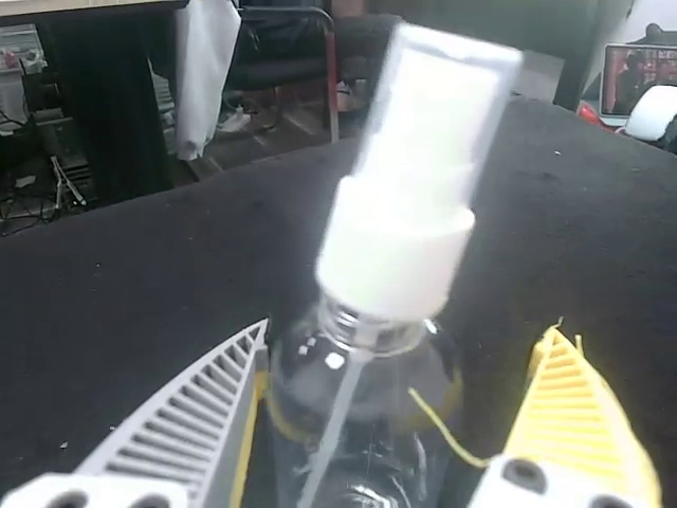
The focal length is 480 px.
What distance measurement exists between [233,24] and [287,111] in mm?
802

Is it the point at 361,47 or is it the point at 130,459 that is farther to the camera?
the point at 361,47

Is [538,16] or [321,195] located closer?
[321,195]

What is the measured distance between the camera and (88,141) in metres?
1.063

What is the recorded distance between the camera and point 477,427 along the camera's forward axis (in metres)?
0.186

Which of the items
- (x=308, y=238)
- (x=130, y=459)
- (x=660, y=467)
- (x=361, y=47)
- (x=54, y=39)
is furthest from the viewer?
(x=361, y=47)

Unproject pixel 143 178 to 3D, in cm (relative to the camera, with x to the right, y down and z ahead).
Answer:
(-42.7, -16.3, 112.8)

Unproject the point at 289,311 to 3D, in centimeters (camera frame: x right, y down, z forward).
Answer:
(-1.8, 3.1, 23.1)

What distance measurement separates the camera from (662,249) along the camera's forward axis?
27.5 cm

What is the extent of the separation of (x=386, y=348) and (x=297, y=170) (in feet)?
0.809

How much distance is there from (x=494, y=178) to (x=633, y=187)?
3.67 inches

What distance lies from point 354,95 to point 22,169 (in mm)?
1061

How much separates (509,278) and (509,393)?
7.3cm

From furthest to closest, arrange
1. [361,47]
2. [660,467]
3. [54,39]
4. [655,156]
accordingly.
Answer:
[361,47], [54,39], [655,156], [660,467]

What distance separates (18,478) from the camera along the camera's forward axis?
0.166 m

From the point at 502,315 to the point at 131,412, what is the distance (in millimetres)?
169

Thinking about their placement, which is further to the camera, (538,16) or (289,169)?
(538,16)

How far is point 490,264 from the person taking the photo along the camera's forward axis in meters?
0.262

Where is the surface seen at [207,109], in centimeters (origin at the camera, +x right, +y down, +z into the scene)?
(-29.8, -34.9, 121.5)

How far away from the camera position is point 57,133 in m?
1.252

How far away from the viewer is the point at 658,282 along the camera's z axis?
9.93 inches

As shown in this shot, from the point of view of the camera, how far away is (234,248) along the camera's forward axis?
0.269 meters

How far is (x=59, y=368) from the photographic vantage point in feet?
0.667
